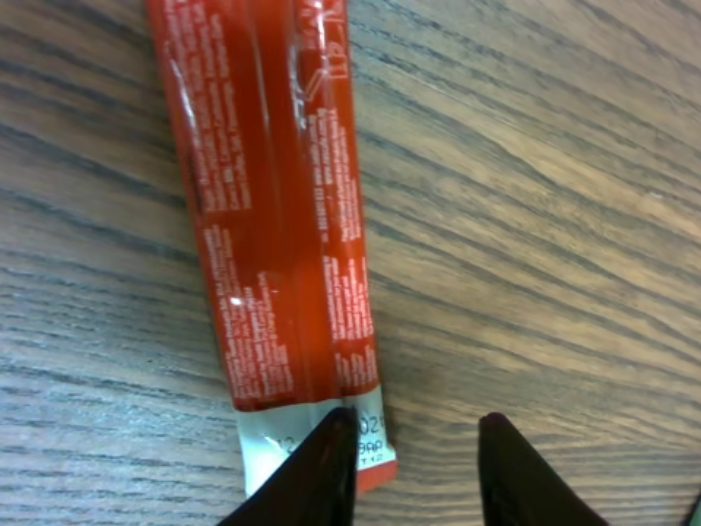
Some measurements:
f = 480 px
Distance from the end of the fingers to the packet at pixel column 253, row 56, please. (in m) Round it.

0.07 m

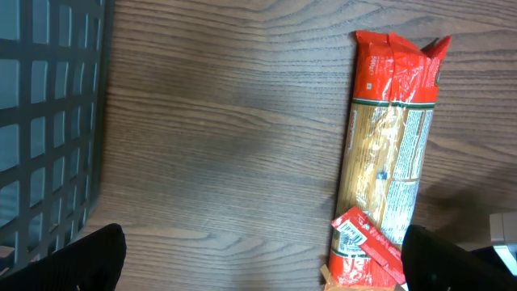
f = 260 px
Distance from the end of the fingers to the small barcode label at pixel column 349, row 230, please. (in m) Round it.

0.24 m

